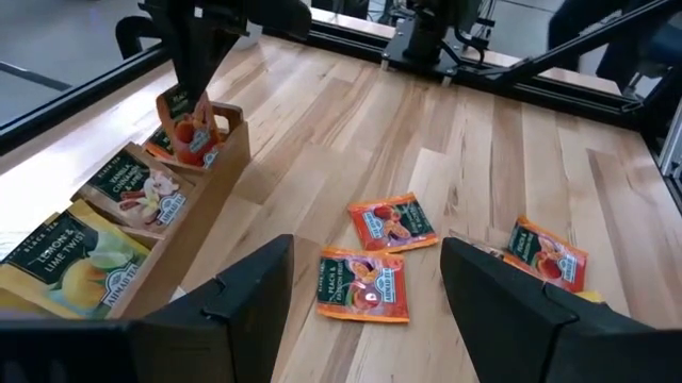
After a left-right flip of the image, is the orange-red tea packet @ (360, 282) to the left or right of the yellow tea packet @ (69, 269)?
left
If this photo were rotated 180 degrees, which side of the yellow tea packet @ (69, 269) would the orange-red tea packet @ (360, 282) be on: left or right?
left
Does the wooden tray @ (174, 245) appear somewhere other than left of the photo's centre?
no
